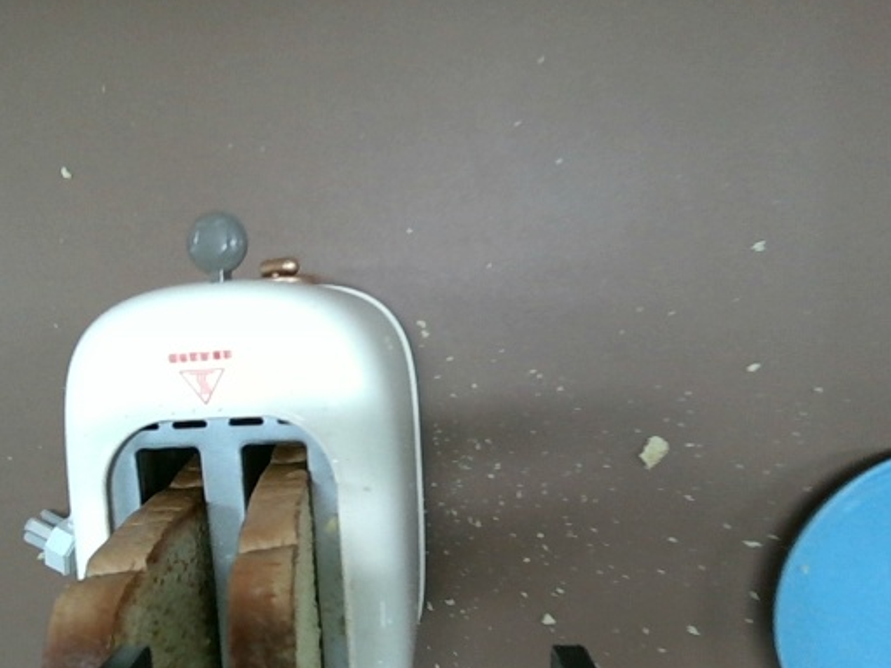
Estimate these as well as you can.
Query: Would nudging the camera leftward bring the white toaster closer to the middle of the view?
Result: yes
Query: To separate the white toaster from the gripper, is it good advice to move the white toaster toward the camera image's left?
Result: yes
